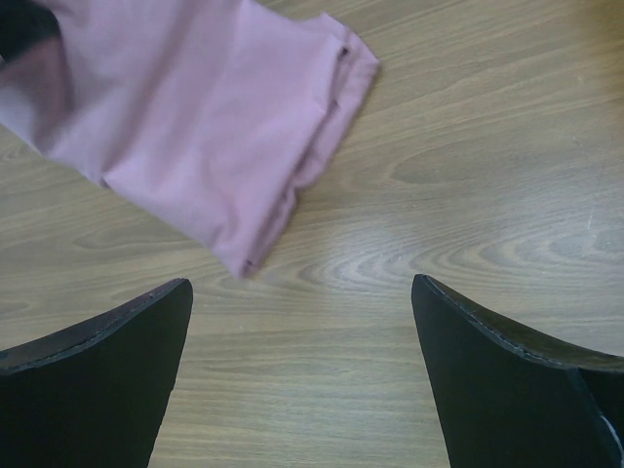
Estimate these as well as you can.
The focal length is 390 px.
As far as I can tell, the surface at (341,362) is 11.3 in from the camera.
Relative to the camera, the surface at (331,78) sits at a depth of 12.1 in.
The surface at (492,262) has a depth from the camera of 9.9 in.
